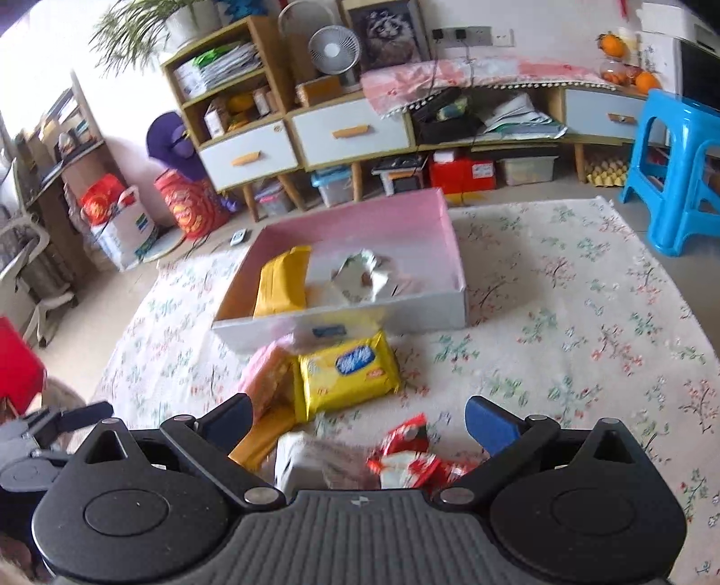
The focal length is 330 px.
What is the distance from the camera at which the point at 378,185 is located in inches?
47.80

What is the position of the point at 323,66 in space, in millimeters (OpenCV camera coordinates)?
(-130, -863, 905)

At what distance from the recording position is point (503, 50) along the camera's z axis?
2.815 ft

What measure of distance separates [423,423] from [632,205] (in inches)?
47.68

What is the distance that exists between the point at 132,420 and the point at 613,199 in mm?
1412

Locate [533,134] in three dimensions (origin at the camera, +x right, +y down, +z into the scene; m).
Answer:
(0.550, -0.591, 0.853)

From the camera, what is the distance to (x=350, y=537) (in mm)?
46

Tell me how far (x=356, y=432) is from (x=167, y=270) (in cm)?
49.5

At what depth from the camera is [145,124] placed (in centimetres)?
117.2

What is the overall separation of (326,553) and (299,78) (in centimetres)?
127.5

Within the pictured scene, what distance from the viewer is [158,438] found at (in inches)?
2.93

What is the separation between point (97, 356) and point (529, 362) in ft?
4.77

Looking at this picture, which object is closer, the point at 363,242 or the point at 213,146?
the point at 363,242

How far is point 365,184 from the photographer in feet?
3.96

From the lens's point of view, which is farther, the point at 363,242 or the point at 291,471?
the point at 363,242

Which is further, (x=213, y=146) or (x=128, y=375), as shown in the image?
(x=213, y=146)

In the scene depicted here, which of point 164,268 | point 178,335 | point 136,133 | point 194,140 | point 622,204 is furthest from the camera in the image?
point 136,133

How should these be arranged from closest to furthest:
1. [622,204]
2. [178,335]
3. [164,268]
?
[178,335] → [164,268] → [622,204]

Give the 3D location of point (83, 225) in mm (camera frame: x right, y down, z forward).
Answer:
(-1515, -506, 1291)

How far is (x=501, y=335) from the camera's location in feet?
0.91

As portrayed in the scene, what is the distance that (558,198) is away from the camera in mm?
952

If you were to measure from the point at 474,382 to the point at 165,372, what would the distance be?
0.35 metres

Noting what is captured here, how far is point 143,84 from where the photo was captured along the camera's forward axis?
100.6 cm
